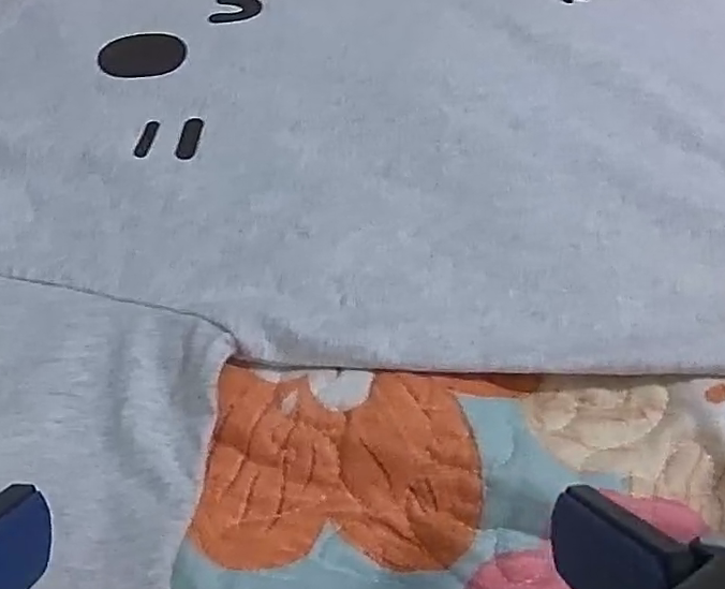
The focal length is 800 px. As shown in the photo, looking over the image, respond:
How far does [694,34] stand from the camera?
483 millimetres

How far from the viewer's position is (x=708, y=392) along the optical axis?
0.313 metres

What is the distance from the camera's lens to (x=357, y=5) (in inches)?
18.80

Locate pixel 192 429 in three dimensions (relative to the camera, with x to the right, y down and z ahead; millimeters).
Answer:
(-63, 50, 291)

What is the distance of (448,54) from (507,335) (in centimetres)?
19.7

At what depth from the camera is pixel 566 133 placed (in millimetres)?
408

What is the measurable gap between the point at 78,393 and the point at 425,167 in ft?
0.638

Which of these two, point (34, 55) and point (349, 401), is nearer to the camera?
point (349, 401)

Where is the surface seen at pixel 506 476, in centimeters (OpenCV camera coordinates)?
(5.3, 6.6, 28.5)

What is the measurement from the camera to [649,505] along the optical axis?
27.9 centimetres

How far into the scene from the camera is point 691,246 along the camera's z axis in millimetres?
363

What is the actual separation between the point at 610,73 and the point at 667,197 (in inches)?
4.01

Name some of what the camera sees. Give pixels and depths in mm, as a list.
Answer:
- quilted floral bedspread [335,482]: 280 mm
- soft grey T-shirt [388,160]: 389 mm

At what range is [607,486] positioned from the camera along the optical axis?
28.4 cm

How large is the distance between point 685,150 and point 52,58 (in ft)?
1.198

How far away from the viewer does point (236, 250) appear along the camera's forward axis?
1.144ft

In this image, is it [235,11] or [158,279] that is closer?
[158,279]
